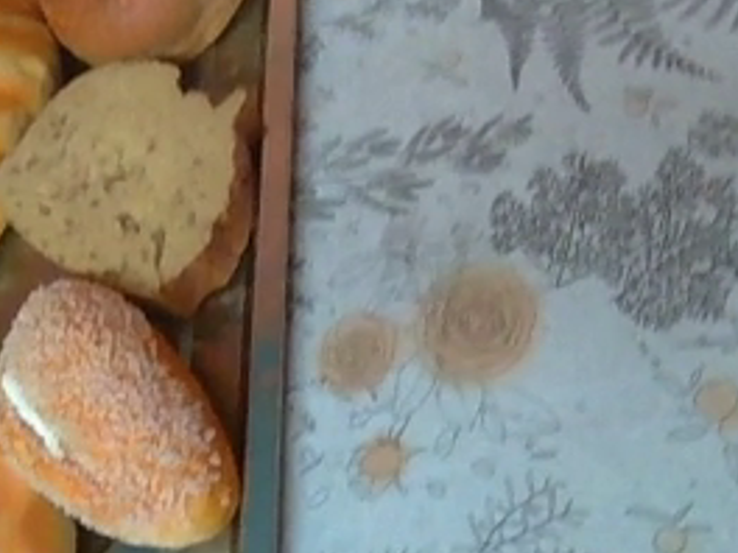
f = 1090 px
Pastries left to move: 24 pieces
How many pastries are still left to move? There are 24 pieces left to move.
Please report the distance between the lens and pixel (216, 202). I need it in cm. A rough figure will do. Spell it out. thirty-eight centimetres
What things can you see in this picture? Breads and pastries, a tray, a patterned tablecloth
Estimate depth: the brown tray near (266, 420). I need it in cm. A rough figure will do. Spell it out. thirty-six centimetres
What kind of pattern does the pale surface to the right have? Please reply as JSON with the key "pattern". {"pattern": "flowers and leaves"}
What's the depth to pixel (479, 29)? I need it in cm. A rough figure will do. Spell it out. forty centimetres
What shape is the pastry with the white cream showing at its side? An elongated oval
If I'm looking through this camera, how far away is pixel (183, 476)? I need it in cm. A rough figure will do. Spell it out. thirty-four centimetres
